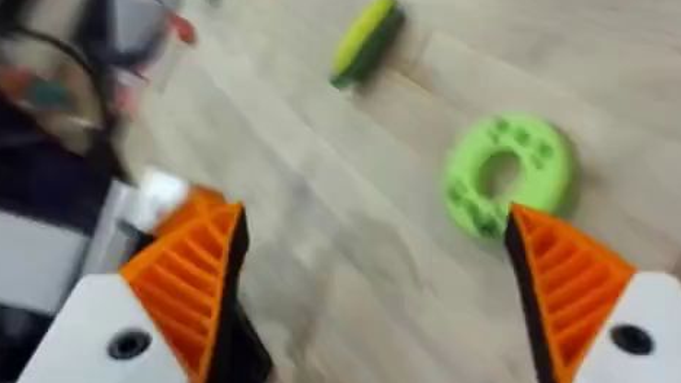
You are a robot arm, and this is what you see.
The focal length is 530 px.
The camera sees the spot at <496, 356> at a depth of thirty-four centimetres.
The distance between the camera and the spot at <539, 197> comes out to thirty-two centimetres.
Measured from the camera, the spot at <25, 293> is thirty-seven centimetres away.
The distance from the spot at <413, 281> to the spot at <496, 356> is nine centimetres.
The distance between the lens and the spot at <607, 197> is thirty-one centimetres.
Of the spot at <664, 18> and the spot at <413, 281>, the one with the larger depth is the spot at <413, 281>.
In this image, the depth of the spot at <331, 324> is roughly forty-six centimetres.
